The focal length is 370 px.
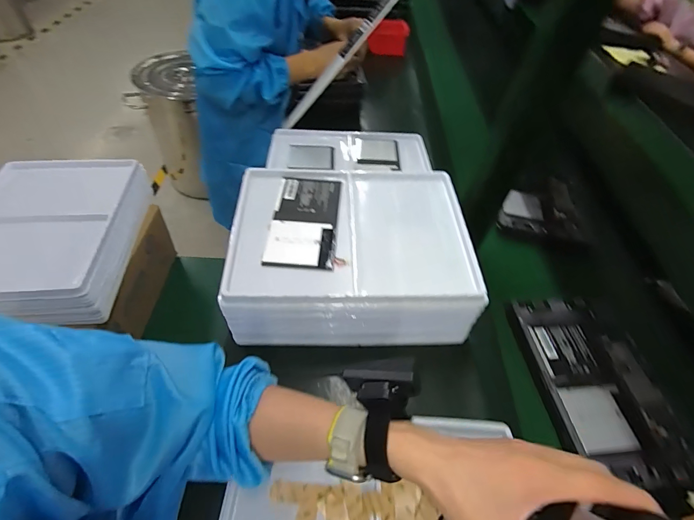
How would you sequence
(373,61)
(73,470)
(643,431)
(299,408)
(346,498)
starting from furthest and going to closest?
1. (373,61)
2. (643,431)
3. (346,498)
4. (299,408)
5. (73,470)

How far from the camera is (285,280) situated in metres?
0.46

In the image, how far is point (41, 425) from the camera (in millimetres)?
234

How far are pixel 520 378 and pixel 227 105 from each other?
31.87 inches

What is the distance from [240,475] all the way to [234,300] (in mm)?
181

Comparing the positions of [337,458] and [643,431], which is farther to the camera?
[643,431]

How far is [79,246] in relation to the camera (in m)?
0.62

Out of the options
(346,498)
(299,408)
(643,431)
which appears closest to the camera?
(299,408)

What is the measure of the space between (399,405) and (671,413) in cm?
39.9

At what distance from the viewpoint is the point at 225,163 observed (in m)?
0.99

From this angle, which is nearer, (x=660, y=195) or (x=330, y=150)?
(x=330, y=150)

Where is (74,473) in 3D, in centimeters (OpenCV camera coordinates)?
(-19.1, 15.0, 26.0)

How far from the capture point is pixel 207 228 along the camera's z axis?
72.97 inches

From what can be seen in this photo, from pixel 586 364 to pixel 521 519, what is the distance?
32.7 cm

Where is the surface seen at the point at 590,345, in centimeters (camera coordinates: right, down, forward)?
(35.1, 12.3, 53.3)

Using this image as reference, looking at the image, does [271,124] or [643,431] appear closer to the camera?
[643,431]

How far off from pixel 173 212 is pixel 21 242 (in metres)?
1.30

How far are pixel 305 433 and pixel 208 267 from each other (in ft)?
2.15

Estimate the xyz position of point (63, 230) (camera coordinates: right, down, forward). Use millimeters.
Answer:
(-483, -51, 630)

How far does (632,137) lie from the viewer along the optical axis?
0.94 metres

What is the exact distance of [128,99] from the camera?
5.110 feet

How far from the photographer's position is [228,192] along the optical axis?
3.363ft

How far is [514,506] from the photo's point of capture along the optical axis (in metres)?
0.26
